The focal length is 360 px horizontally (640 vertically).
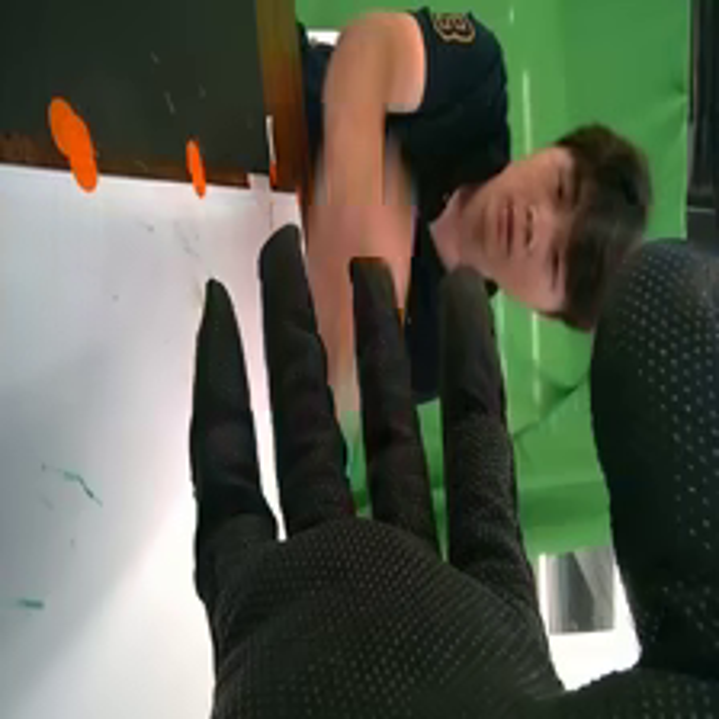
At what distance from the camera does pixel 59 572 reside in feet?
0.44

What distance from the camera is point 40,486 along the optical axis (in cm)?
13.0

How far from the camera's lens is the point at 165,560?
18.6 cm

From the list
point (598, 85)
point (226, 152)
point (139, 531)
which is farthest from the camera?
point (598, 85)

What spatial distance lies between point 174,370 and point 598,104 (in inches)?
56.84

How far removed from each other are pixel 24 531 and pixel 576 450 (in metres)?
1.51

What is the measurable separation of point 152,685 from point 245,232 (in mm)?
182

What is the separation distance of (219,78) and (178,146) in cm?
6.6

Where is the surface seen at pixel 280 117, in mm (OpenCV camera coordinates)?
(-84, -138, 371)

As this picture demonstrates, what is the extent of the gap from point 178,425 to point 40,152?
0.307ft

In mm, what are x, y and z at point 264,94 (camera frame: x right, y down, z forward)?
(-91, -137, 336)

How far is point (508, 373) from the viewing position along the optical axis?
133.4 centimetres

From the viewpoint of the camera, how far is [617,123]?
1.21m

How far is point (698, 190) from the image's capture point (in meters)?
2.25

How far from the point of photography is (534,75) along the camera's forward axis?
4.032 ft

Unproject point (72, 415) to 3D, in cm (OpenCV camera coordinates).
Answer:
(-11.5, 1.3, 14.2)

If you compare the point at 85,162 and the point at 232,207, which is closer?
the point at 85,162

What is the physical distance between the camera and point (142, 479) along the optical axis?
0.17m

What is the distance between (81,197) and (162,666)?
0.424 feet

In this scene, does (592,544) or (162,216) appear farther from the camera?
(592,544)

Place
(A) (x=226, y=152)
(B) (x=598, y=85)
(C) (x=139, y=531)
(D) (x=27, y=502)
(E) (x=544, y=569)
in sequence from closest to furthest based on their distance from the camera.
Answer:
(D) (x=27, y=502), (C) (x=139, y=531), (A) (x=226, y=152), (B) (x=598, y=85), (E) (x=544, y=569)

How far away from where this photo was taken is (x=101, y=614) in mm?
150

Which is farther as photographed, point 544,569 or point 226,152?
point 544,569
